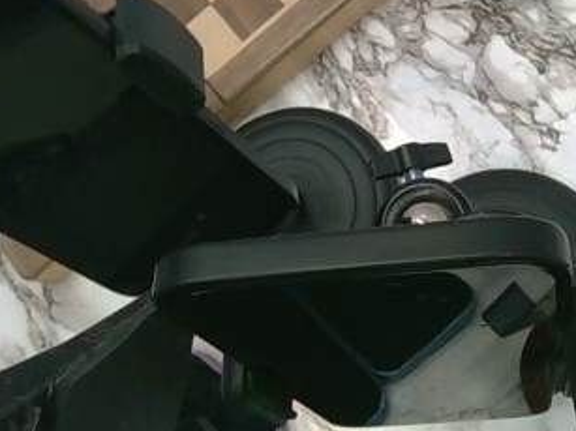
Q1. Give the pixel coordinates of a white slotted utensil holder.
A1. This photo doesn't show any white slotted utensil holder.

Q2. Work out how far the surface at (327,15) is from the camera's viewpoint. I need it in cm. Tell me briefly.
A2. Somewhere near 38.6 cm.

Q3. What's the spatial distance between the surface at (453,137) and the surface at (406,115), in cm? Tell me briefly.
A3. About 2.9 cm apart.

